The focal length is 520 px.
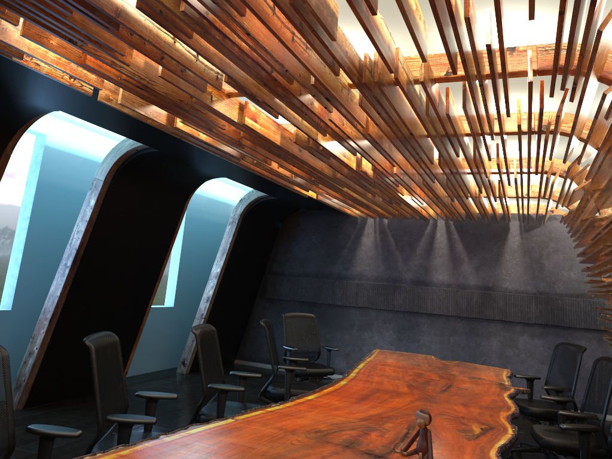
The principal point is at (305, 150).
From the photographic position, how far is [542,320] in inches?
335

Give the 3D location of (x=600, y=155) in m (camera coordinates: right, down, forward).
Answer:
(2.21, 0.04, 3.94)

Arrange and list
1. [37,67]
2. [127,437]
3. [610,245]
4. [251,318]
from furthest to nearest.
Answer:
[251,318] → [610,245] → [37,67] → [127,437]

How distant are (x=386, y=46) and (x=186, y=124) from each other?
2238mm

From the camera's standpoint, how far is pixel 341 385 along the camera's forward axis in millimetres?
4563

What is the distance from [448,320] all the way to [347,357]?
1963 millimetres

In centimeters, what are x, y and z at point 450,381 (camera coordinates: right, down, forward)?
(145, 230, 524)

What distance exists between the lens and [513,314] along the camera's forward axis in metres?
8.68

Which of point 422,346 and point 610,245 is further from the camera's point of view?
point 422,346

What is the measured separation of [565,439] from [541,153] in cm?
370

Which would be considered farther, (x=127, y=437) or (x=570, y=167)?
(x=570, y=167)

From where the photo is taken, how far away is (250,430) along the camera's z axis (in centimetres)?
301

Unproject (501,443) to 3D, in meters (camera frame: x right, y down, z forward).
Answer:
(1.17, 1.75, 3.15)

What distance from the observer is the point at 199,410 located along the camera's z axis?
431 centimetres

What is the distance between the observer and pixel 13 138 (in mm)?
5109

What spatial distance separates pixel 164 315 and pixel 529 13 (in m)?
8.37

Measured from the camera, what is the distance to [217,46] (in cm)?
297

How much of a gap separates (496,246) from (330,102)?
650cm

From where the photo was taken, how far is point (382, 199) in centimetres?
781

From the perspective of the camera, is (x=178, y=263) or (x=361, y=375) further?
(x=178, y=263)

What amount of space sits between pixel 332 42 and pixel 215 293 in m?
7.13

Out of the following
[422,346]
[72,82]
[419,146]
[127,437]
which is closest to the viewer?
[127,437]

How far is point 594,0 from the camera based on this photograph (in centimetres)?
221
